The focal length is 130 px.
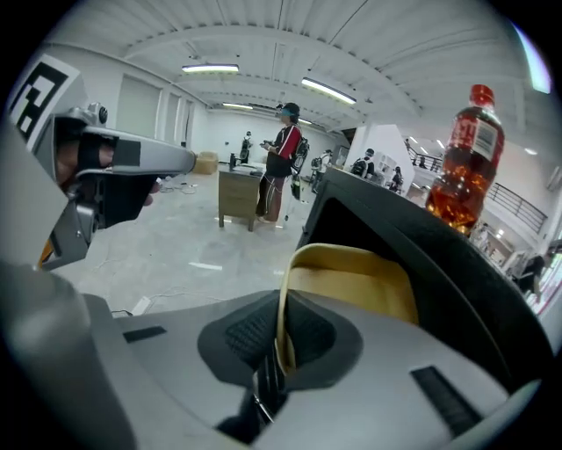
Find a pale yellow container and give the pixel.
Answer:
(356, 283)

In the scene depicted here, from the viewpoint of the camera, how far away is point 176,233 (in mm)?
1327

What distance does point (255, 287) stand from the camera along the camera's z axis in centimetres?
106.7

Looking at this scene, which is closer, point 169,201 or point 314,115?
point 169,201

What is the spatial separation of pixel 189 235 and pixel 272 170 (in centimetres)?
127.9

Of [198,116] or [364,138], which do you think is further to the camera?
[198,116]

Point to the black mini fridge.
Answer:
[431,263]

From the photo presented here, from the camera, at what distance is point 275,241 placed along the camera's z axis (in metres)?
1.694

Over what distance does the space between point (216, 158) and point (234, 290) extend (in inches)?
172.90

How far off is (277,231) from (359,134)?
3967mm

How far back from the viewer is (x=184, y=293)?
822mm

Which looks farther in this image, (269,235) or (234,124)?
(234,124)

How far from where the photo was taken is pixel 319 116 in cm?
383.8

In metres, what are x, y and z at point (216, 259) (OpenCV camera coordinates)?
(-0.668, 0.346, 1.203)

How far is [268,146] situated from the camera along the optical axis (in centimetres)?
145.1

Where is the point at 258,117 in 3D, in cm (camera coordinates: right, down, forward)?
(-105.1, -440.3, 451.9)

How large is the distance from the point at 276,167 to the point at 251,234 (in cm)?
89.9

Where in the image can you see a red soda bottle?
(467, 158)

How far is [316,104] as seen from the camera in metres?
3.035

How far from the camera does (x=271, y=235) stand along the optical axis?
1.768m
